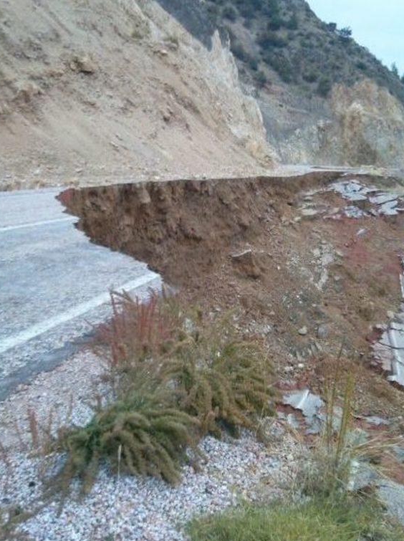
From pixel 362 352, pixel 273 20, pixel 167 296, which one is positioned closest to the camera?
pixel 167 296

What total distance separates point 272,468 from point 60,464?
1459 millimetres

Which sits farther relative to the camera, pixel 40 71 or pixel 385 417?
pixel 40 71

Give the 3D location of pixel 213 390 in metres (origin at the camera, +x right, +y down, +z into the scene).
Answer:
(0.08, 0.85, 4.59)

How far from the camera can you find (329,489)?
4002mm

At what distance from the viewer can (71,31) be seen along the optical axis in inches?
776

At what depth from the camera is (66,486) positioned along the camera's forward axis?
337cm

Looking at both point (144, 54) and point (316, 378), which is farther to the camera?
point (144, 54)

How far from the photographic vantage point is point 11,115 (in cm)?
1628

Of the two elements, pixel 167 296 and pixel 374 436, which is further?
pixel 167 296

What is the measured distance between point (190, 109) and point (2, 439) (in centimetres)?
2033

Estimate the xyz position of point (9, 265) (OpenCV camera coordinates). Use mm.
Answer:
(-2079, -54, 6965)

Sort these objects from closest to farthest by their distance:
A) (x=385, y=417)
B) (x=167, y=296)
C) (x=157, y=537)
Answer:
(x=157, y=537)
(x=167, y=296)
(x=385, y=417)

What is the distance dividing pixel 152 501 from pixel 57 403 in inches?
40.8

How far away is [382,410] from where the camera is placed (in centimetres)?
898

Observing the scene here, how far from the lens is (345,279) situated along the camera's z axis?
14296 millimetres

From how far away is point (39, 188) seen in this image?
13.7 metres

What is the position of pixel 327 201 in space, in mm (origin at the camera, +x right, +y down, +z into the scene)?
(3598, -1969, 18461)

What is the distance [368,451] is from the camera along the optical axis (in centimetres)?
435

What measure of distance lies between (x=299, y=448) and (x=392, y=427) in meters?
3.62

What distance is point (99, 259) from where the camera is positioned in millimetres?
7656

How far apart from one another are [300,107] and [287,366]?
3965cm

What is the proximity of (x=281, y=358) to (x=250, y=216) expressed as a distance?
217 inches
